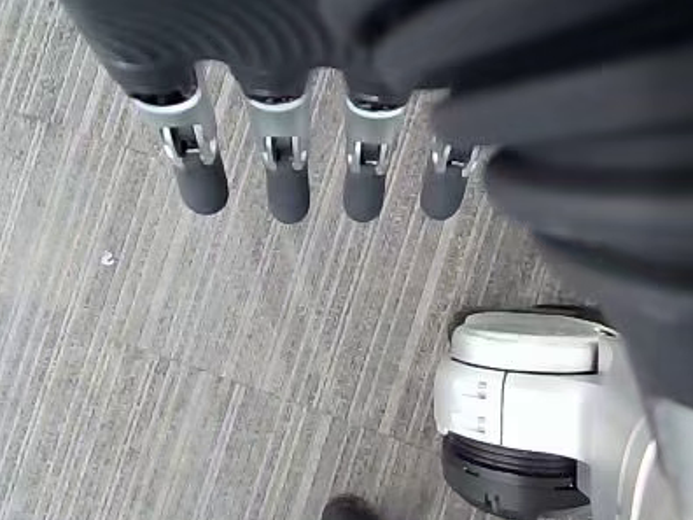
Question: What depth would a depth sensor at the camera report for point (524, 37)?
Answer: About 0.061 m

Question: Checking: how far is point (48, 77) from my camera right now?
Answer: About 0.668 m

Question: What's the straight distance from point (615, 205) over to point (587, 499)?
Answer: About 0.318 m

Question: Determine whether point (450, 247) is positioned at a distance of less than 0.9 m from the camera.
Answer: Yep

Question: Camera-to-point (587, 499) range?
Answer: About 0.329 m

